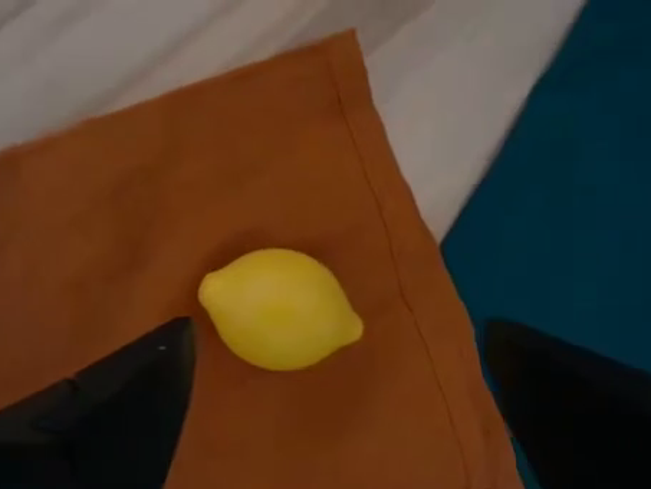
[INFO] end effector advance needed to reach the lemon at x=279, y=308: 5 centimeters
[INFO] the lemon at x=279, y=308 horizontal side vs hand: left
